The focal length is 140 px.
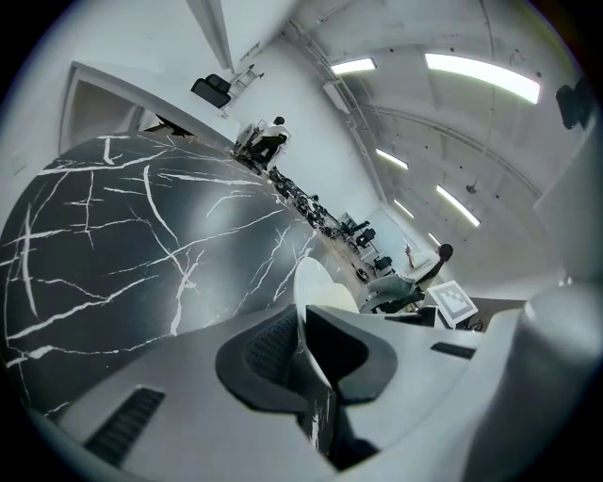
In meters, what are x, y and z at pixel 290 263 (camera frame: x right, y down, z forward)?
(-0.022, 0.057, 0.332)

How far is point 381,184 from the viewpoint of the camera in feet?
17.574

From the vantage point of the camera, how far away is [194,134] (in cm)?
43.4

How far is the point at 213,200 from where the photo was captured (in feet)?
0.867

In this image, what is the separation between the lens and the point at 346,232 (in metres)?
5.242

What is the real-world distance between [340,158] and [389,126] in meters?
1.915

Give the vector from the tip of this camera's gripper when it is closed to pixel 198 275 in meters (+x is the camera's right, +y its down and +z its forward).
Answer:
(-0.136, -0.007, 0.045)

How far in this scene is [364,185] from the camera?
223.48 inches

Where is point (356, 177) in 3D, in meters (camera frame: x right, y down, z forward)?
(2.288, -2.494, 5.295)

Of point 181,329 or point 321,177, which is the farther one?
point 321,177

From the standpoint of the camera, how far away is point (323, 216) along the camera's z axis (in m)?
4.707

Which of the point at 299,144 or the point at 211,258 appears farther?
the point at 299,144

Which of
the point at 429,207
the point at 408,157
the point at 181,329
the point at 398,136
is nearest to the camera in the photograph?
the point at 181,329

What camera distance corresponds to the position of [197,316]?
0.123m

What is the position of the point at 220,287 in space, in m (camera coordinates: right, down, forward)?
(-0.105, 0.064, 0.168)

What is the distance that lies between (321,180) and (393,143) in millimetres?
2785

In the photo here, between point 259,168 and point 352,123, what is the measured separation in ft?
10.280

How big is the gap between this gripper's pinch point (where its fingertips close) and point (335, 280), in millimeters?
385

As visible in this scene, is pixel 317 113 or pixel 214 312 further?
pixel 317 113

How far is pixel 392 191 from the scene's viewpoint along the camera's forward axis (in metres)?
5.809

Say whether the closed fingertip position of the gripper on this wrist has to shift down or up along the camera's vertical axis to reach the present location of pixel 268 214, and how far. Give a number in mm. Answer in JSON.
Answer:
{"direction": "up", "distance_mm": 127}

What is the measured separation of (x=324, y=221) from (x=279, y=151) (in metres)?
2.481

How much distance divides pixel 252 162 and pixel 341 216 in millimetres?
4852

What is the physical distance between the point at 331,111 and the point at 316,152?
1.332m

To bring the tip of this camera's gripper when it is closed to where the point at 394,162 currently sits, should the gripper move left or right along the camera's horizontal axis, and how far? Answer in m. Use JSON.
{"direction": "right", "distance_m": 2.679}

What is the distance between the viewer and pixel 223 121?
2.217 feet

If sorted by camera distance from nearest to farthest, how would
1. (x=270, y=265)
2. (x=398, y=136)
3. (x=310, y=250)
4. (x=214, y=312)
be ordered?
(x=214, y=312) < (x=270, y=265) < (x=310, y=250) < (x=398, y=136)
